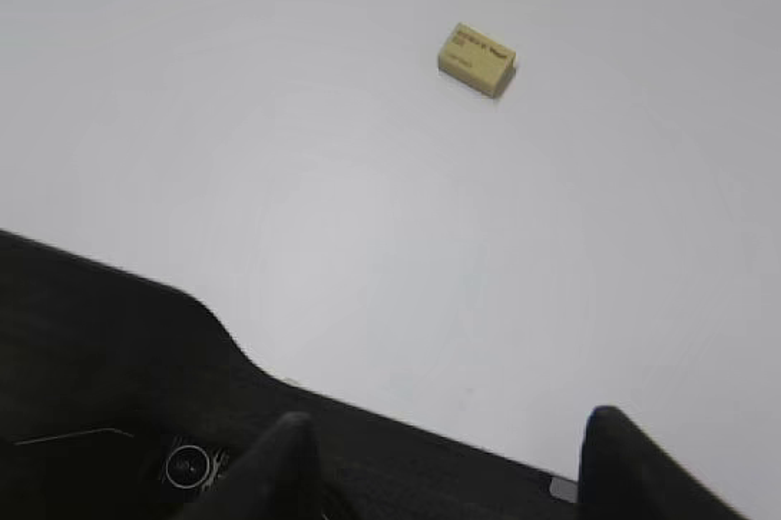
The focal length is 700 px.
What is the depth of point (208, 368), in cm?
100.5
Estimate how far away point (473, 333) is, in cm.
31.7
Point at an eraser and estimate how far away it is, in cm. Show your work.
Pixel: (479, 62)
Edge pixels: (446, 43), (507, 77)
Apparent size = √((507 − 446)² + (77 − 43)²) = 70 px
Actual size ≈ 3.3 cm
Depth = focal length × actual size ÷ apparent size = 700 × 3.3 ÷ 70 = 33.0 cm
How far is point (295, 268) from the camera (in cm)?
32.1
